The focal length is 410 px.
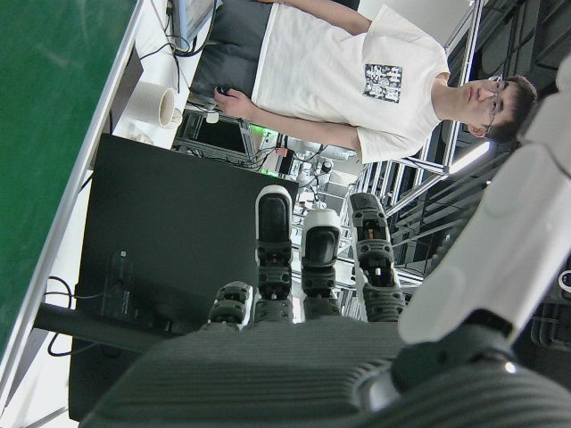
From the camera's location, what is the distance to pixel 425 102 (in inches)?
55.87

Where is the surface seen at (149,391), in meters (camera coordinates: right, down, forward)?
(-0.030, 0.039, 0.091)

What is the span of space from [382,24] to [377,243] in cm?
138.3

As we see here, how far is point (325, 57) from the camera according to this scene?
136.0 cm

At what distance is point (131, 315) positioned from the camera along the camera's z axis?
647 millimetres

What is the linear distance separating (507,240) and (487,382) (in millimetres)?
27

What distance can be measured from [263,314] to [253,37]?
132.2cm

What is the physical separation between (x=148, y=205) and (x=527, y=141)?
60.8 centimetres

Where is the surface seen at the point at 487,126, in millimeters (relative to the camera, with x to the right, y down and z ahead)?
(665, -301, 1369)

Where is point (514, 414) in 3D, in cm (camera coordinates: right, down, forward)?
(3.8, 3.3, 6.8)

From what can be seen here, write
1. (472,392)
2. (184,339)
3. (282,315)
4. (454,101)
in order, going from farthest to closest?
(454,101), (282,315), (184,339), (472,392)

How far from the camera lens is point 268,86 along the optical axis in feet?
4.54

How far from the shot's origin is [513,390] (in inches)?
2.76

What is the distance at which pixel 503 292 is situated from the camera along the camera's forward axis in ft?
0.26

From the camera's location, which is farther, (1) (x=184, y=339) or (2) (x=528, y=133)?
(1) (x=184, y=339)

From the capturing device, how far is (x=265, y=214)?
20.8 centimetres

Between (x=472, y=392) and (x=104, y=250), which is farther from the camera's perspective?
(x=104, y=250)

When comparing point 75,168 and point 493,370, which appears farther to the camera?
point 75,168

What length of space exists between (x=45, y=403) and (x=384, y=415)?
880mm

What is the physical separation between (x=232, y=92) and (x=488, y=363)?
1387 millimetres

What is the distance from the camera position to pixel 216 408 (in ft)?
0.28

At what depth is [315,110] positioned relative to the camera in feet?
4.60

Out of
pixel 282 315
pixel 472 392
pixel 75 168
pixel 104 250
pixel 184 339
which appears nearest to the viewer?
pixel 472 392
